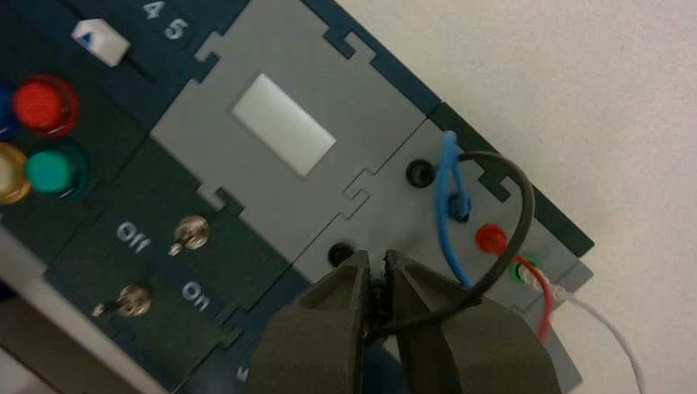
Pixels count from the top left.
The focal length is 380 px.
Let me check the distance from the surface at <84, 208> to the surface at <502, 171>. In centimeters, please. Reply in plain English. The real-world distance between the surface at <84, 208> and the surface at <502, 171> is approximately 21.7 centimeters.
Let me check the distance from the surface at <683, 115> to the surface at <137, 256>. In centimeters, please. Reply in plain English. The real-world distance between the surface at <683, 115> and the surface at <137, 256> is approximately 34.6 centimeters.
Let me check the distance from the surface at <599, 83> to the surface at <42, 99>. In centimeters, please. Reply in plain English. The real-world distance between the surface at <599, 83> and the surface at <42, 99> is approximately 32.4 centimeters.
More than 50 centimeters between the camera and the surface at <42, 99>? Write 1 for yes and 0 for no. 0
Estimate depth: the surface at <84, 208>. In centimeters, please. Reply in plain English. The camera sees the surface at <84, 208> at a depth of 20.7 centimeters.
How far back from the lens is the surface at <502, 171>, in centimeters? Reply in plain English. From the lens, the surface at <502, 171> is about 17.7 centimeters away.
